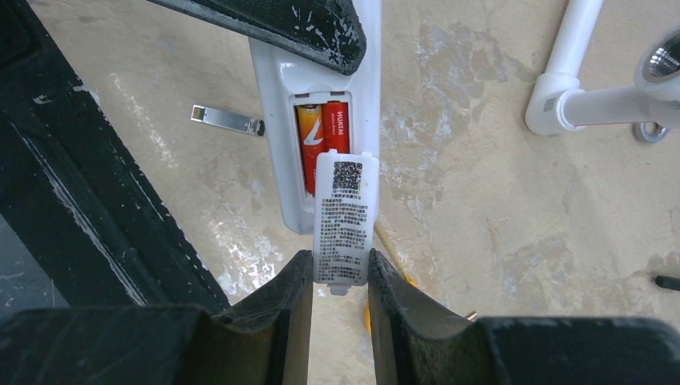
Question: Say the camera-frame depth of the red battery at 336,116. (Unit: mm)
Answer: 136 mm

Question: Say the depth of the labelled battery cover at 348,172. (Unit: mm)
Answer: 131 mm

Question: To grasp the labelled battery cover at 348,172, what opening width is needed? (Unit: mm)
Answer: 23 mm

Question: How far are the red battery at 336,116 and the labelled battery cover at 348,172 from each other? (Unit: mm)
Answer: 23 mm

